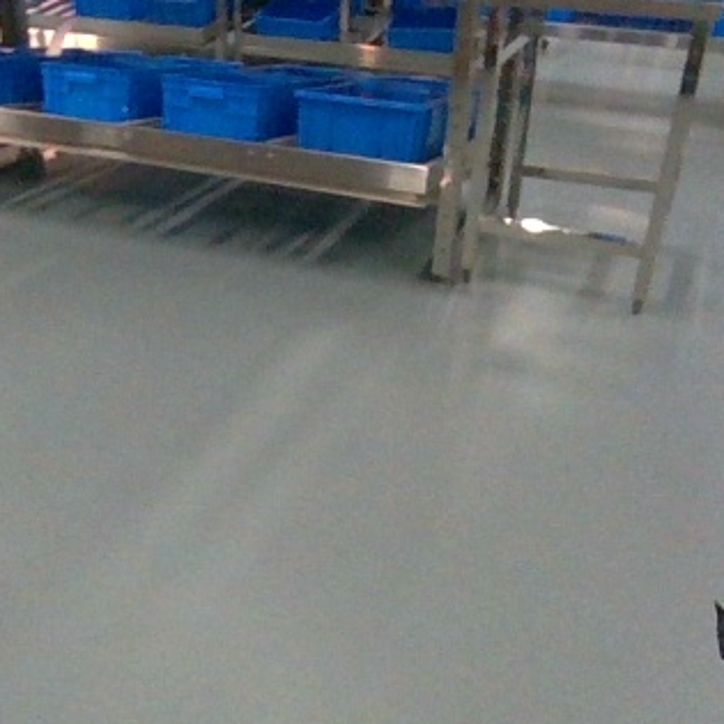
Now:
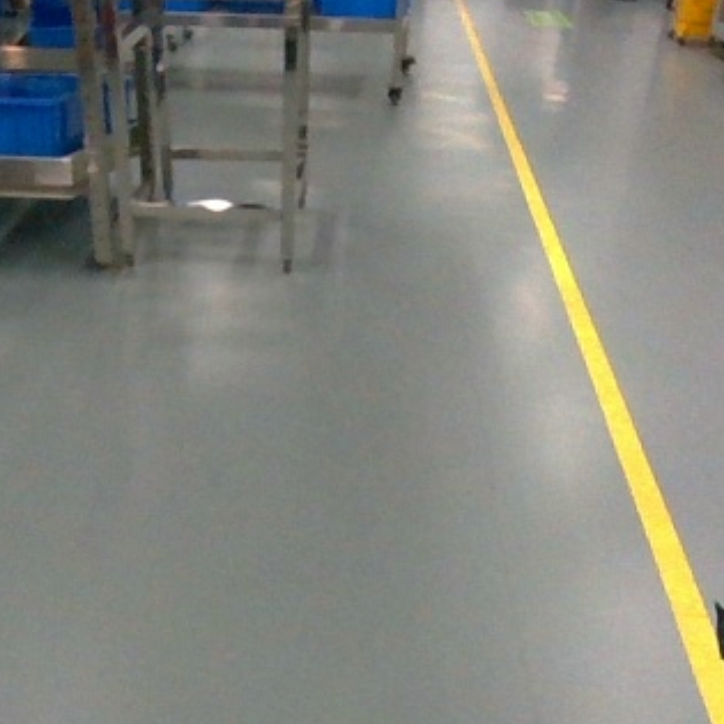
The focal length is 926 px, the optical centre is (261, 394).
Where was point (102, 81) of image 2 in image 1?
[473, 90]
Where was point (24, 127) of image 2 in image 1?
[387, 130]
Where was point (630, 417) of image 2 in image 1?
out of view
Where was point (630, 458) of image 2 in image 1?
out of view
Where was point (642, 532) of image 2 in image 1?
out of view
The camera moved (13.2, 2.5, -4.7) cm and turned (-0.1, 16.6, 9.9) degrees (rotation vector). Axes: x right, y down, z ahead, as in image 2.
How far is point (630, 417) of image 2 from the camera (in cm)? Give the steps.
In image 1: out of view, so can't triangulate
Depth ≈ 200.6 cm
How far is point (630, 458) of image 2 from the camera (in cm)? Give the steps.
In image 1: out of view, so can't triangulate
Depth ≈ 186.8 cm
